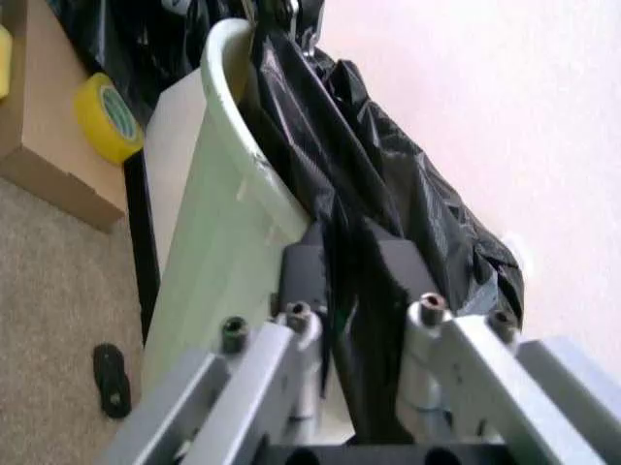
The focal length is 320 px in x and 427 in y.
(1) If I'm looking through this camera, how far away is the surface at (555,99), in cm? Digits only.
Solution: 53.7
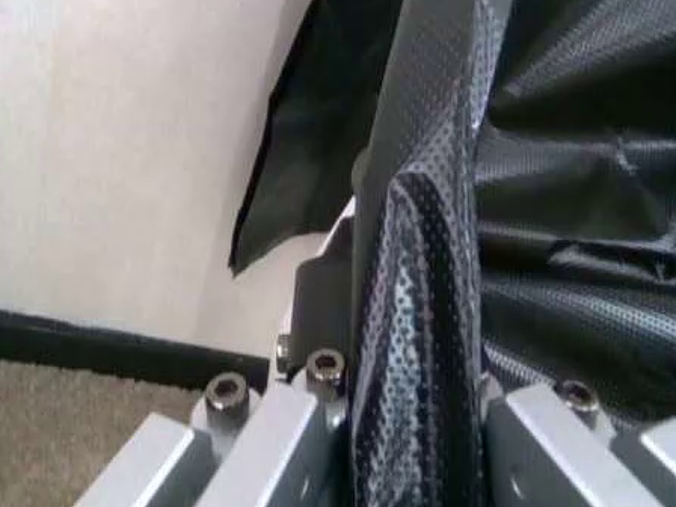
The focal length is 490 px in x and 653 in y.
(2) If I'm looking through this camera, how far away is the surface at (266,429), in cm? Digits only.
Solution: 7.7
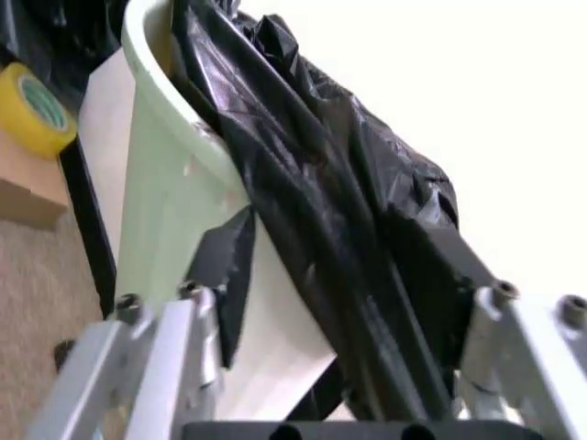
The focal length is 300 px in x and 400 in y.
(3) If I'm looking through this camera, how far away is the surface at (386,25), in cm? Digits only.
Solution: 58.4
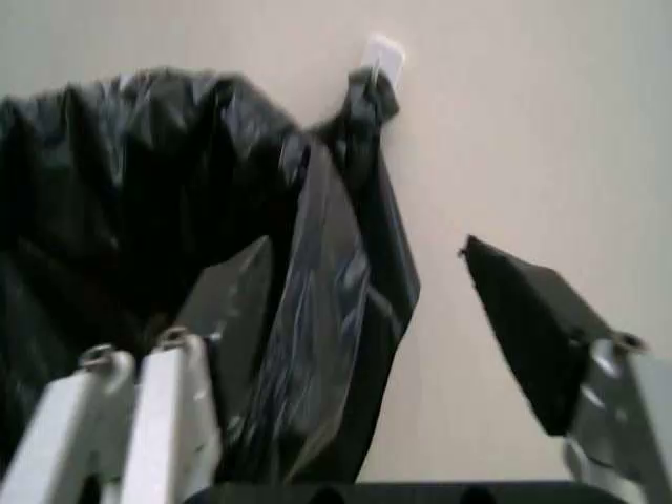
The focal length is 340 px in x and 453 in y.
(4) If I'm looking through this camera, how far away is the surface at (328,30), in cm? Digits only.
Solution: 44.0
